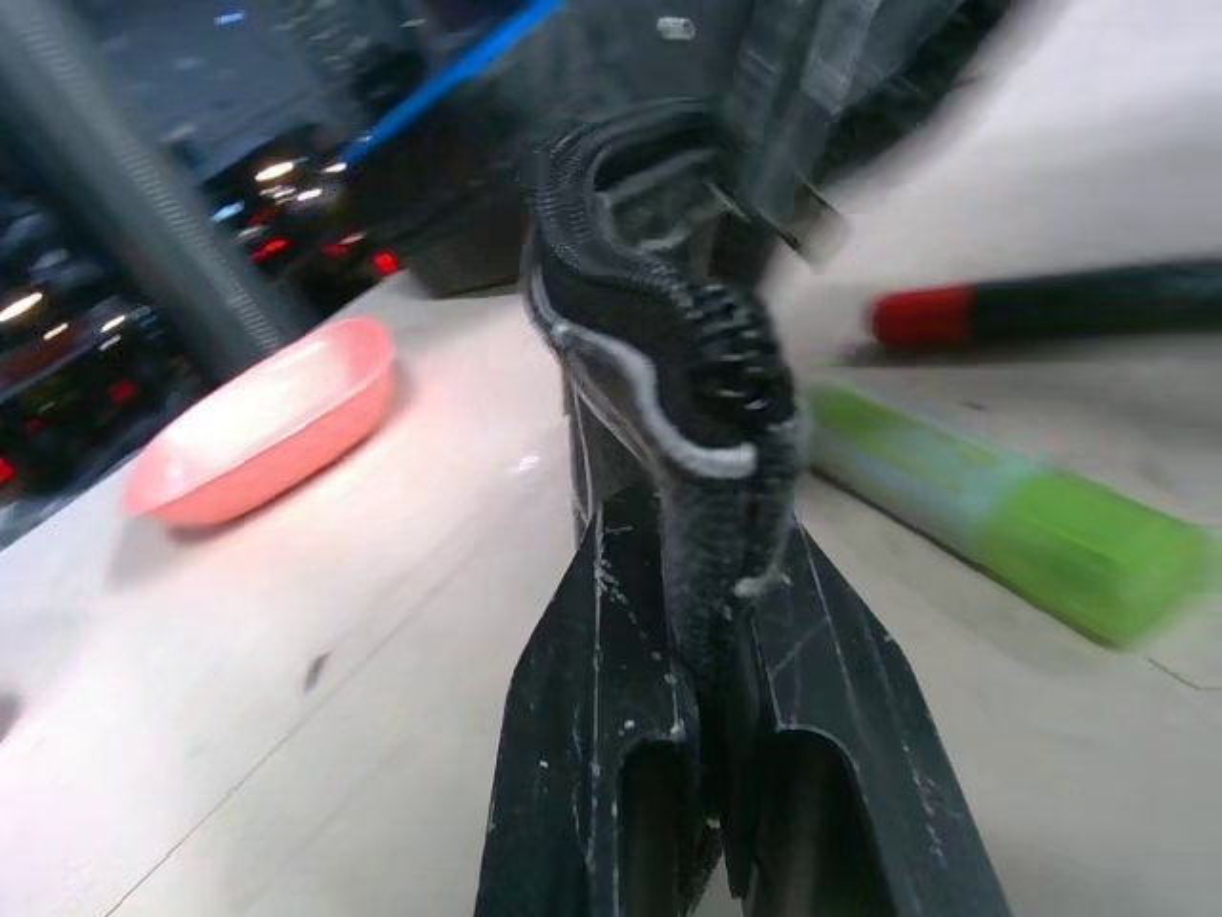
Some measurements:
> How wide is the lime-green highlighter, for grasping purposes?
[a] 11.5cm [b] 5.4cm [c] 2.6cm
[c]
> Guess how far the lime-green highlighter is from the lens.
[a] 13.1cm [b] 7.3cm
[a]
